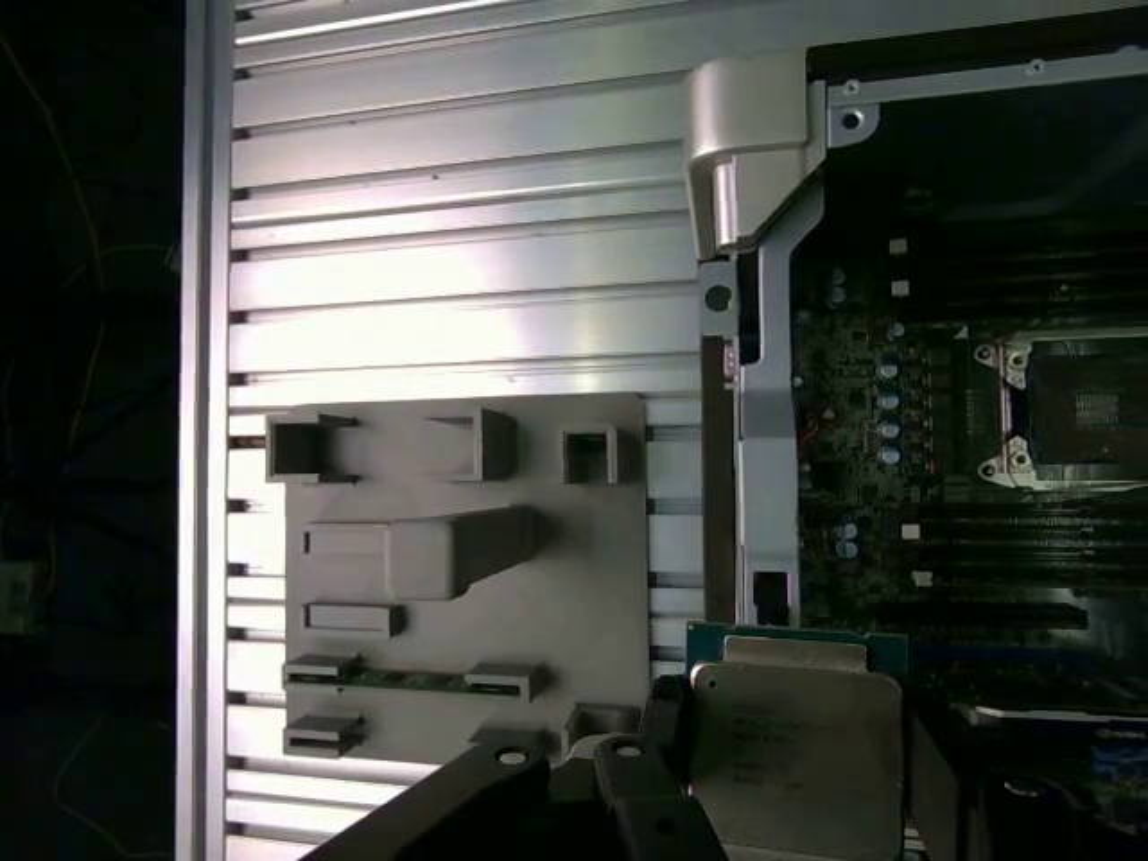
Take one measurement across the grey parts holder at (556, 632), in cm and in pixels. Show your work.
Real size ≈ 21.6 cm
Edges: (287, 582), (646, 575)
Size in the image = √((646 − 287)² + (582 − 575)²) = 359 px
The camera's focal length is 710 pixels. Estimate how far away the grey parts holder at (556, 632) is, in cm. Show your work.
Depth = focal length × real size / size in the image = 710 × 21.6 / 359 = 42.7 cm
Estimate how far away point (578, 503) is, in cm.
39.3
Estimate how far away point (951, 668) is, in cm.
30.7
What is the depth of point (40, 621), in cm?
142.9
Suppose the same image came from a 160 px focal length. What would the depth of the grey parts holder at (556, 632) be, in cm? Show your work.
Depth = focal length × real size / size in the image = 160 × 21.6 / 359 = 9.6 cm
